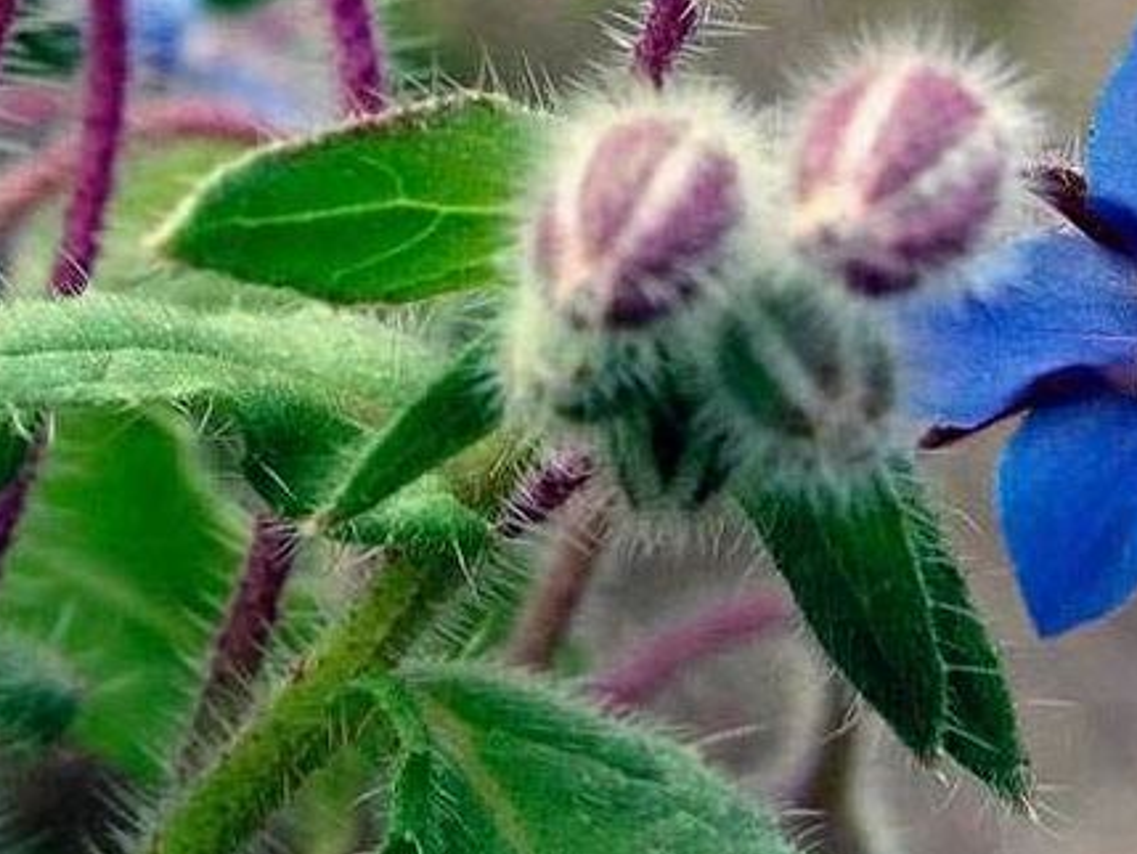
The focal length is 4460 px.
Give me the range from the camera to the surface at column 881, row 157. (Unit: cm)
11.2 cm
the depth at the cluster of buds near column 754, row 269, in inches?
4.5 in
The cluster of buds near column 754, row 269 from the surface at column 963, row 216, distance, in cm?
0.5 cm
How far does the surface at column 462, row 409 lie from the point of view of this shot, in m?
0.119 m
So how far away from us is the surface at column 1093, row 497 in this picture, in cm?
12.8 cm
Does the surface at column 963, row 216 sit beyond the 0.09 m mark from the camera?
yes
